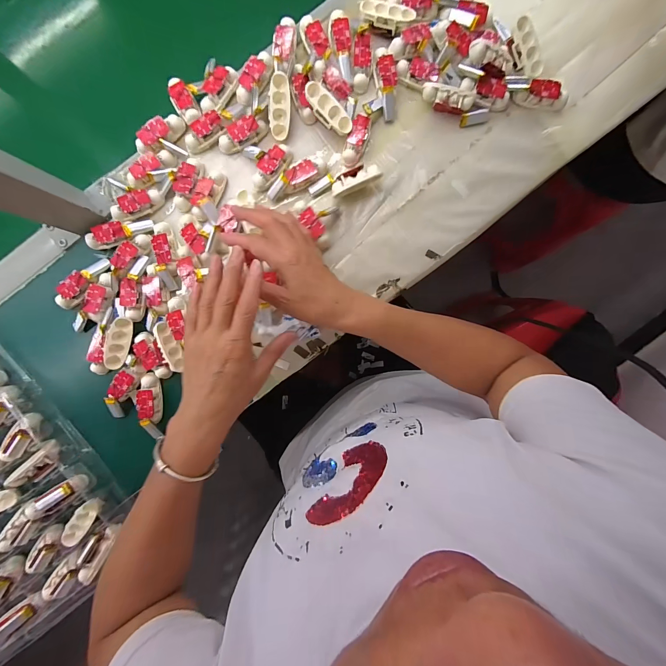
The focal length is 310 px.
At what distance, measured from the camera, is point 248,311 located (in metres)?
0.290

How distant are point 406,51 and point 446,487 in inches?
18.74

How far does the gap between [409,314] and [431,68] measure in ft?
0.999

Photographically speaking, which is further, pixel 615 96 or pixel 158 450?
pixel 615 96

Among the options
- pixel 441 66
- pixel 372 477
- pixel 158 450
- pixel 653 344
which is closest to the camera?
pixel 372 477

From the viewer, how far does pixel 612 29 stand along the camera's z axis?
38.5cm

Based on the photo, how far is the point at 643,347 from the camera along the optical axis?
101.4 cm

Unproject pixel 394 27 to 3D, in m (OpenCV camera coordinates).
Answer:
(0.073, -0.365, 0.367)

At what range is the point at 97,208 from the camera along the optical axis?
1.285ft

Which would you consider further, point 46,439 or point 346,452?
point 46,439

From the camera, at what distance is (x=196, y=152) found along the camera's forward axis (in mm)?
383

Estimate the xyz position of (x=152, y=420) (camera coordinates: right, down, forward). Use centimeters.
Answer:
(-23.0, 11.2, 39.2)

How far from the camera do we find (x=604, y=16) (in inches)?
15.12

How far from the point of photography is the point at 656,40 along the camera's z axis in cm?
37.9

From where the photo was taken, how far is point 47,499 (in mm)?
374

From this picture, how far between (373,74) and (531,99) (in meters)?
0.199

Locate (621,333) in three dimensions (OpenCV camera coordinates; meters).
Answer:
(1.147, 0.001, 1.223)

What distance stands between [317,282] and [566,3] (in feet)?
1.567

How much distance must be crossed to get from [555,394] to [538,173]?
29.8 cm

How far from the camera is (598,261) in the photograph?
3.881 ft

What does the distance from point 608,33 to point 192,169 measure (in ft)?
1.787

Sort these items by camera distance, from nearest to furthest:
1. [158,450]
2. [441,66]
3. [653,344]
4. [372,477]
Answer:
[372,477] < [158,450] < [441,66] < [653,344]

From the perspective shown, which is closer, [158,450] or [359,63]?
[158,450]
